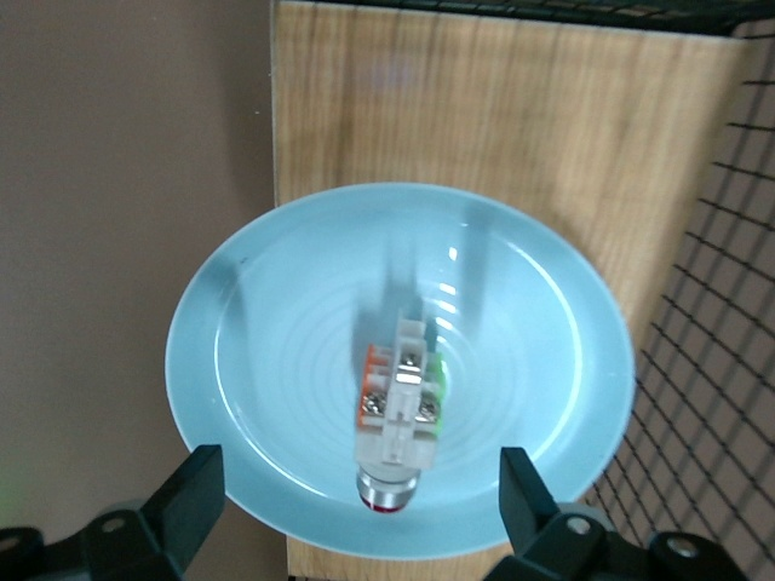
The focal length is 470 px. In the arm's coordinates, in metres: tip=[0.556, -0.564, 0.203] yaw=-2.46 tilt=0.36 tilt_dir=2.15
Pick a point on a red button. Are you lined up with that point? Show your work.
Red button: pixel (396, 414)
Going straight down, the gripper lands at: (367, 427)
Offset right in the picture ≈ 0.011 m
Offset up in the picture ≈ 0.006 m
Picture right, in the arm's axes = (cos(yaw), sin(yaw)) = (cos(-2.46), sin(-2.46)) = (-0.777, -0.630)
Picture up, in the arm's axes = (-sin(yaw), cos(yaw)) = (0.630, -0.777)
Move = offset right × picture right + offset up × picture up = 0.011 × (-0.777, -0.630) + 0.006 × (0.630, -0.777) = (-0.005, -0.012) m
New position = tip + move = (0.556, -0.564) + (-0.005, -0.012) = (0.551, -0.576) m
Length of the move = √((-0.005)² + (-0.012)²) = 0.013 m
Lined up (within 0.02 m)? 0.013 < 0.02, so yes
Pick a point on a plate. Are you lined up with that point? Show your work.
Plate: pixel (265, 327)
Going straight down, the gripper lands at: (367, 427)
Offset right in the picture ≈ -0.043 m
Offset up in the picture ≈ 0.033 m
Picture right, in the arm's axes = (cos(yaw), sin(yaw)) = (cos(-2.46), sin(-2.46)) = (-0.777, -0.630)
Picture up, in the arm's axes = (-sin(yaw), cos(yaw)) = (0.630, -0.777)
Move = offset right × picture right + offset up × picture up = -0.043 × (-0.777, -0.630) + 0.033 × (0.630, -0.777) = (0.054, 0.001) m
New position = tip + move = (0.556, -0.564) + (0.054, 0.001) = (0.610, -0.563) m
Length of the move = √(0.054² + 0.001²) = 0.054 m
Lined up (within 0.02 m)? 0.054 ≥ 0.02, so no
